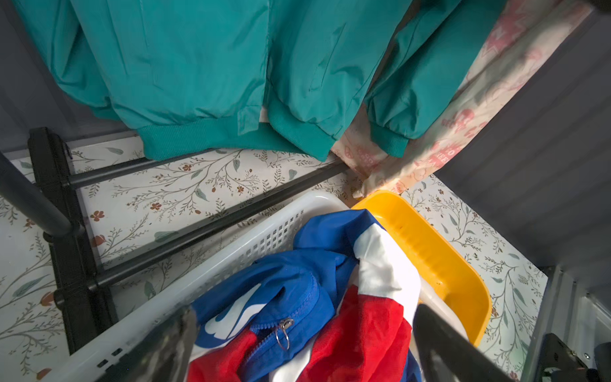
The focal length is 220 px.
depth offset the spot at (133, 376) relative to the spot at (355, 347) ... -13cm
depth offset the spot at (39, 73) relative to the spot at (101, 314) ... 8cm
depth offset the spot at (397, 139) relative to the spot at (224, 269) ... 8cm
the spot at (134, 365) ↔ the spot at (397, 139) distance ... 34cm
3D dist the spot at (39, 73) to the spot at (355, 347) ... 54cm
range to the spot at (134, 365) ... 6cm
